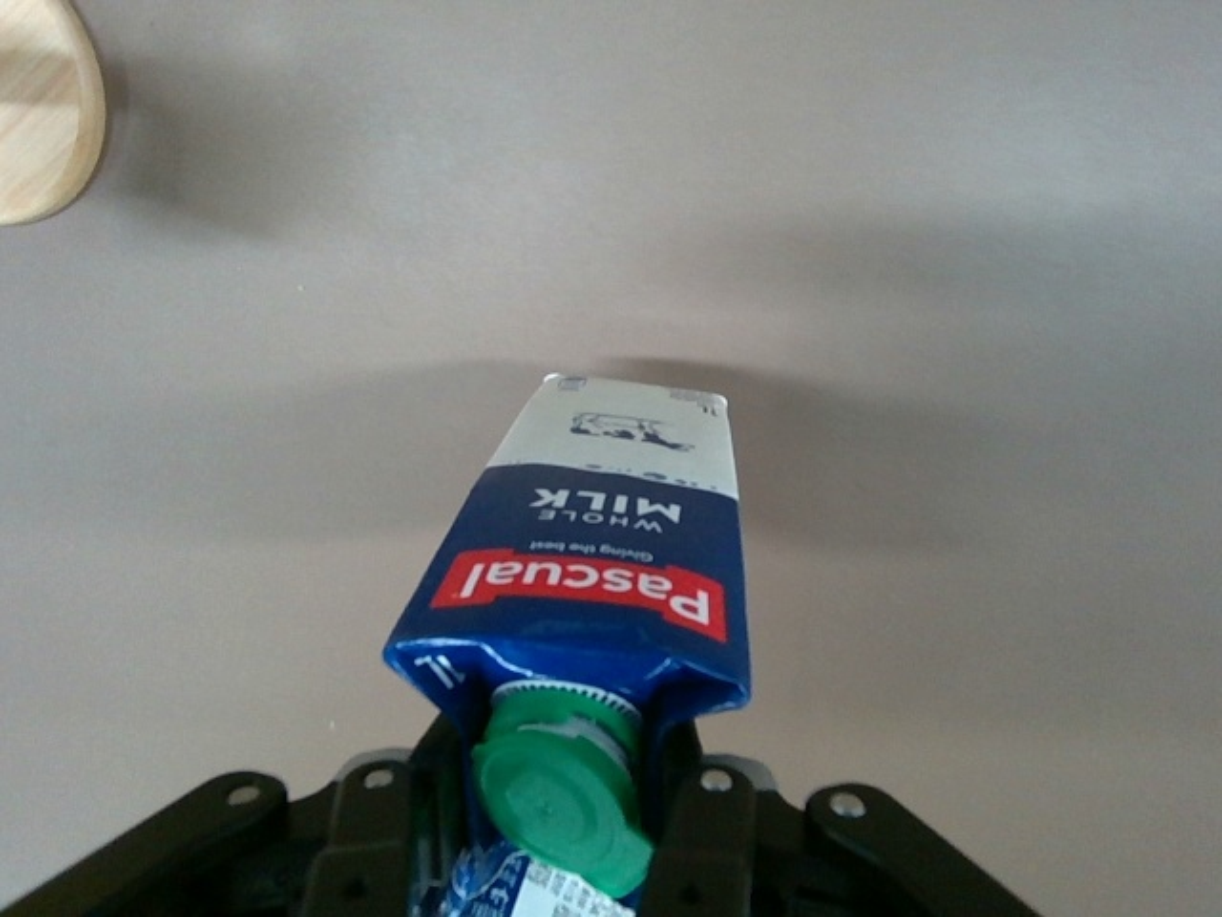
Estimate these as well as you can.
In reality, the green cap is 0.028m wide.
The distance from the camera to the green cap comes out to 0.124m.
